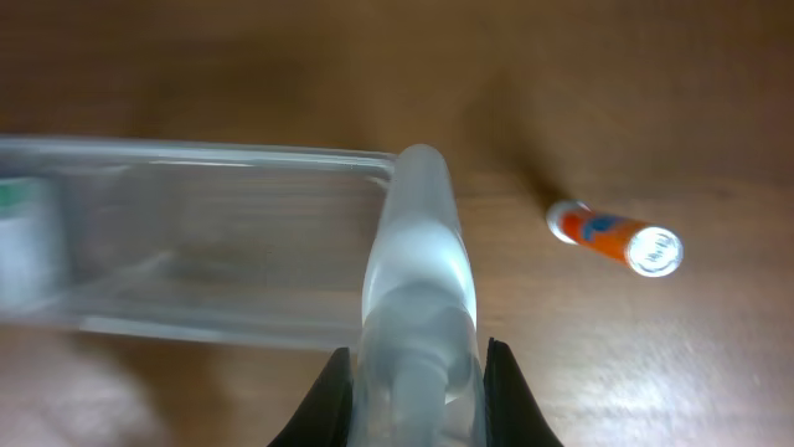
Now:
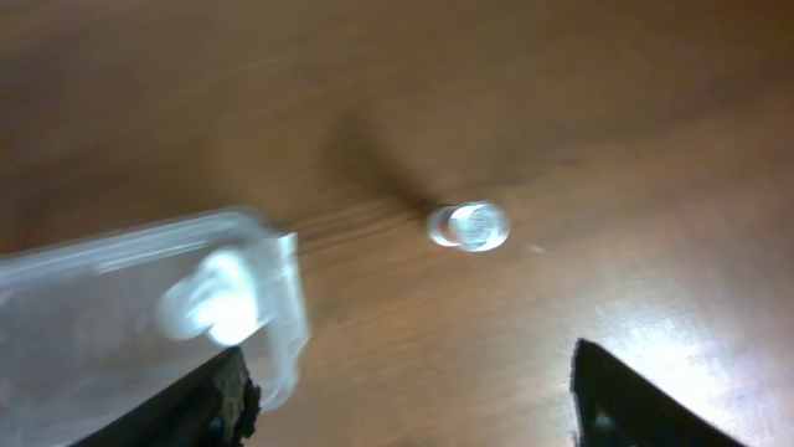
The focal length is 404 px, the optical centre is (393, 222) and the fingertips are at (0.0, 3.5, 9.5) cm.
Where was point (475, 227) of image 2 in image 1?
[658, 253]
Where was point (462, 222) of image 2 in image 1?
[648, 245]
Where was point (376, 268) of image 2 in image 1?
[485, 241]
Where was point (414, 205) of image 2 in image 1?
[540, 191]
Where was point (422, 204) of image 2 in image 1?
[549, 192]
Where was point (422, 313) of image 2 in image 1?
[516, 296]
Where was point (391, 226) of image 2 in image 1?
[512, 205]
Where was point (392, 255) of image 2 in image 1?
[506, 234]
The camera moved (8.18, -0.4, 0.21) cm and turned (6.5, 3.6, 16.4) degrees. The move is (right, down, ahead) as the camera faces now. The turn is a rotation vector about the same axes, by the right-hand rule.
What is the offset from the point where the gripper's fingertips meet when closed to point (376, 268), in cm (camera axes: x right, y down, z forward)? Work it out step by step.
Match in image 1: (485, 241)
Lens distortion: small
Without the rotation = (485, 241) rotated by (-6.5, -3.6, -16.4) degrees = (468, 263)
Parallax in x = 468 − 376 = 92 px
Pixels from centre = 468 − 393 = 75 px
Depth = (focal length × move right − pixels from centre × move ahead) / parallax = (404 × 8.18 − 75 × 0.21) / 92 = (3304.72 − 15.75) / 92 = 3288.97 / 92 = 35.7 cm
Right of the camera = (x − centre x) × depth / focal length = (376 − 393) × 35.7 / 404 = -1.5 cm
Down from the camera = (y − centre y) × depth / focal length = (268 − 222) × 35.7 / 404 = 4.1 cm
Offset = (right, down, depth) − fingertips = (-1.5, 4.1, 35.7) − (0.0, 3.5, 9.5) = (-1.5, 0.6, 26.2) cm
Would the fingertips close on that exact spot? no
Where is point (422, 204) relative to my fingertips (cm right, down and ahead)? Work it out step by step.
Match in image 1: (549, 192)
Lens distortion: small
Without the rotation = (549, 192) rotated by (-6.5, -3.6, -16.4) degrees = (512, 199)
Parallax in x = 512 − 422 = 90 px
Pixels from centre = 512 − 393 = 119 px
Depth = (focal length × move right − pixels from centre × move ahead) / parallax = (404 × 8.18 − 119 × 0.21) / 90 = (3304.72 − 24.99) / 90 = 3279.73 / 90 = 36.4 cm
Right of the camera = (x − centre x) × depth / focal length = (422 − 393) × 36.4 / 404 = 2.6 cm
Down from the camera = (y − centre y) × depth / focal length = (204 − 222) × 36.4 / 404 = -1.6 cm
Offset = (right, down, depth) − fingertips = (2.6, -1.6, 36.4) − (0.0, 3.5, 9.5) = (2.6, -5.1, 26.9) cm
Would the fingertips close on that exact spot? no
